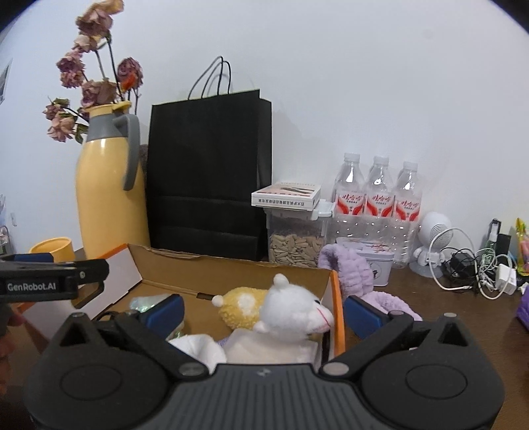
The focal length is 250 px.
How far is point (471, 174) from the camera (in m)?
0.408
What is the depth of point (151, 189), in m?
0.488
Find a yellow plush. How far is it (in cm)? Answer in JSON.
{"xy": [239, 305], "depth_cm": 25.2}
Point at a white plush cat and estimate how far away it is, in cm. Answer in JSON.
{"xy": [291, 312], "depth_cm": 18.9}
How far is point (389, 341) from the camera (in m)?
0.067
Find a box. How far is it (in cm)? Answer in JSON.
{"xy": [379, 256], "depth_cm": 38.9}
